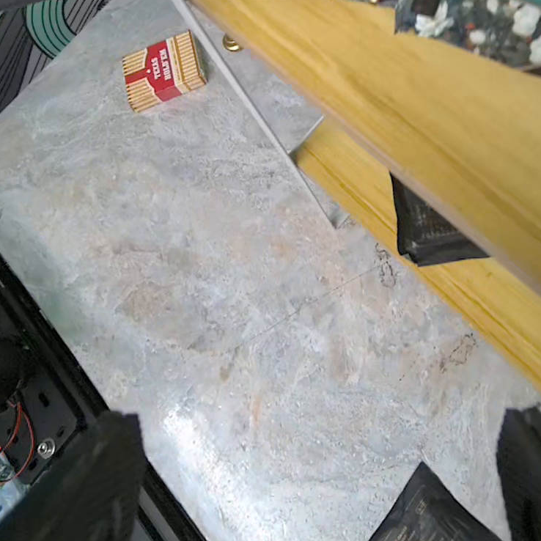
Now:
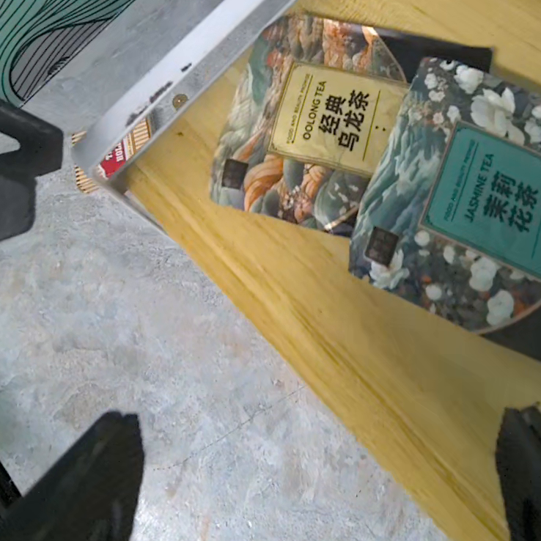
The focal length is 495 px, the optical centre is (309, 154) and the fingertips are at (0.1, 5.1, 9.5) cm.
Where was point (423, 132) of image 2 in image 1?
out of view
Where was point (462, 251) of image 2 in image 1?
[505, 1]
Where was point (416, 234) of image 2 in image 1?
out of view
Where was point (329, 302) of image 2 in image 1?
[376, 64]
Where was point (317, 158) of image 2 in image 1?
out of view
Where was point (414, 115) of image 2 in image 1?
out of view
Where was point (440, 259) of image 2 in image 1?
[483, 9]
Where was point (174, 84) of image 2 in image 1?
out of view
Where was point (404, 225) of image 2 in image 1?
out of view
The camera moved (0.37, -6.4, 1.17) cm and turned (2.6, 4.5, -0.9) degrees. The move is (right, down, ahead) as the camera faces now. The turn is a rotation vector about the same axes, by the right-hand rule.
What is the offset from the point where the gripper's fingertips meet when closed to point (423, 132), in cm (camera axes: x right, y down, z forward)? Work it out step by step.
Same point in image 1: out of view, so can't triangulate
Estimated depth ≈ 16.6 cm
Right of the camera = (x − centre x) × depth ÷ focal length = (423 − 309) × 16.6 ÷ 495 = 3.8 cm
Down from the camera = (y − centre y) × depth ÷ focal length = (132 − 154) × 16.6 ÷ 495 = -0.7 cm
Offset = (right, down, depth) − fingertips = (3.8, -0.7, 16.6) − (0.1, 5.1, 9.5) = (3.7, -5.8, 7.1) cm
Is that point where the fingertips would close? no
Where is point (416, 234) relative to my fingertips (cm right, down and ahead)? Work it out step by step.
Same point in image 1: out of view, so can't triangulate
Estimated depth ≈ 15.4 cm
Right of the camera ≈ 3.3 cm
Down from the camera ≈ 2.3 cm
Offset = (right, down, depth) − fingertips = (3.3, 2.3, 15.4) − (0.1, 5.1, 9.5) = (3.2, -2.8, 5.9) cm
Is that point where the fingertips would close? no
